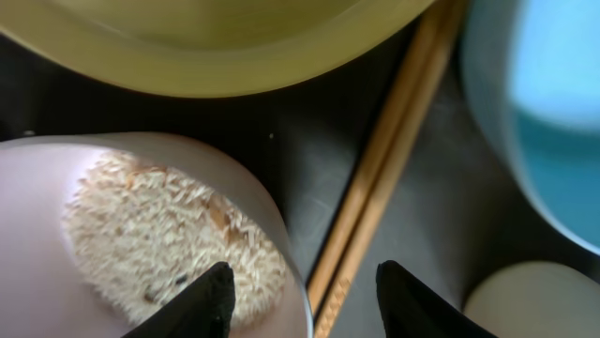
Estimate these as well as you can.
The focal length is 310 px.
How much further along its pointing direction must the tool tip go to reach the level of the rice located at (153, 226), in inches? 1.1 inches
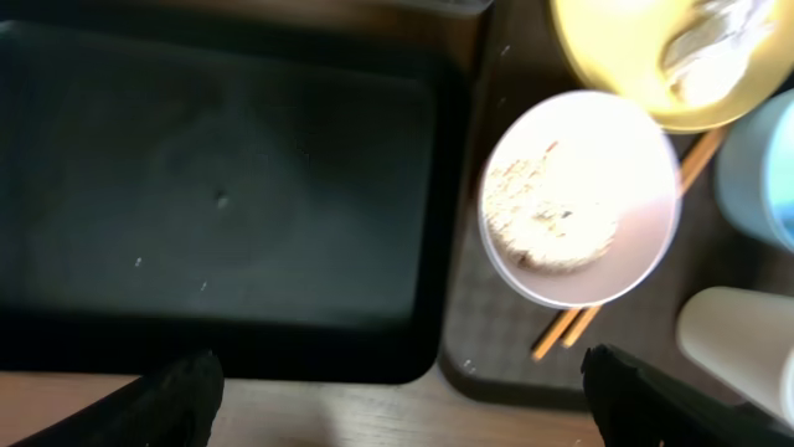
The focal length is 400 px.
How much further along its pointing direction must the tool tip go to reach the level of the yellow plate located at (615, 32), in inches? 8.6 inches
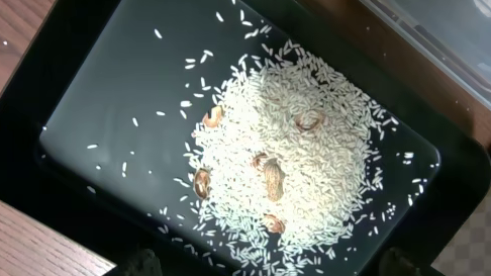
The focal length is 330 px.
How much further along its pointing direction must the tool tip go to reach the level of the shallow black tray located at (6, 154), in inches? 4.2 inches
